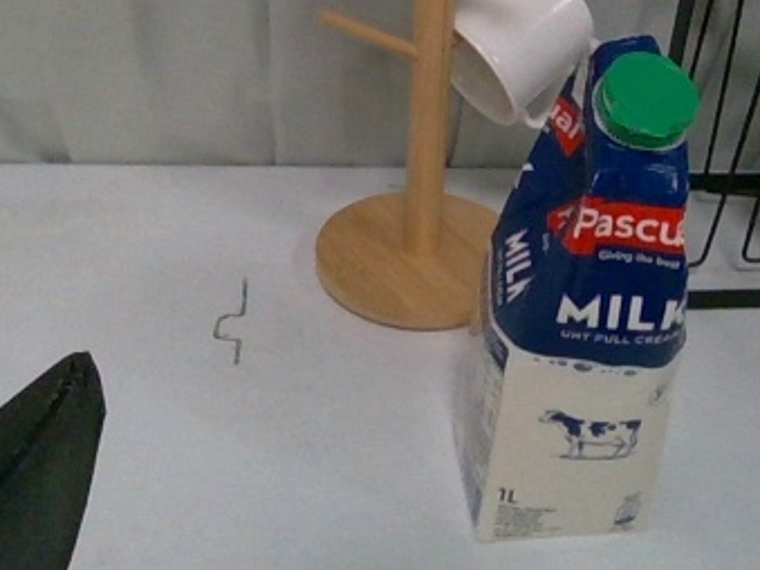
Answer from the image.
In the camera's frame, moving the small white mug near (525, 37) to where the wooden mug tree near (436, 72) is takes 47 millimetres left, 19 millimetres down and 2 millimetres back.
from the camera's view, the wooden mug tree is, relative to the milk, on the left.
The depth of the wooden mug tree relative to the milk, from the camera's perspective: farther.
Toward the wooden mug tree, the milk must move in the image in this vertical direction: up.
